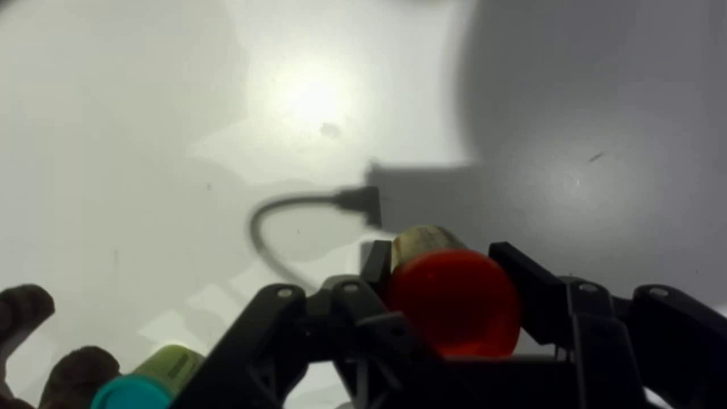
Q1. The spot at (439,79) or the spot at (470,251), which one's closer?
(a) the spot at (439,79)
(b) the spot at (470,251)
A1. b

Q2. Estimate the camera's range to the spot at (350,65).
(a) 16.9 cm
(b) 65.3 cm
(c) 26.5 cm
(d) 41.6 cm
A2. c

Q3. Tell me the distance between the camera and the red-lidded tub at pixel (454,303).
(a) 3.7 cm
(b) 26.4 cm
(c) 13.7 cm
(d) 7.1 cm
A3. c

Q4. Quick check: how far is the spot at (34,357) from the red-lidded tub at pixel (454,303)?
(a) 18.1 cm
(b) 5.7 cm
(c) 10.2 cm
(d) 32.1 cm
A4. d

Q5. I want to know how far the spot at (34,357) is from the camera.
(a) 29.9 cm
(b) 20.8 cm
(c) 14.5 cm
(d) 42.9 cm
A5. a

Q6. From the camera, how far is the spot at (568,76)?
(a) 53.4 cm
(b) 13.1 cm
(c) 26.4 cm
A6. c

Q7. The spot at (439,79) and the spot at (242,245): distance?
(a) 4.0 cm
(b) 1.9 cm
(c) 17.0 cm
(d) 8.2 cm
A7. c

